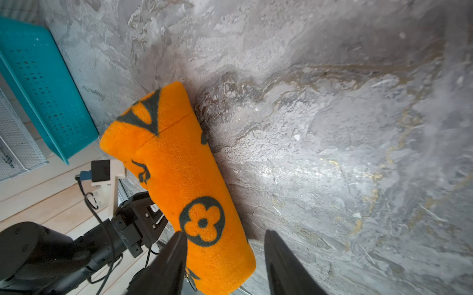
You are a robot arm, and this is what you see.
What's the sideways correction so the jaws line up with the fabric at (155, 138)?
75 millimetres left
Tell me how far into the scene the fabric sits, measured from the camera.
166 millimetres
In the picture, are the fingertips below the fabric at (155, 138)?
yes
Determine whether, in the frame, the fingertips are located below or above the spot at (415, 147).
below
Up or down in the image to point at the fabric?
up
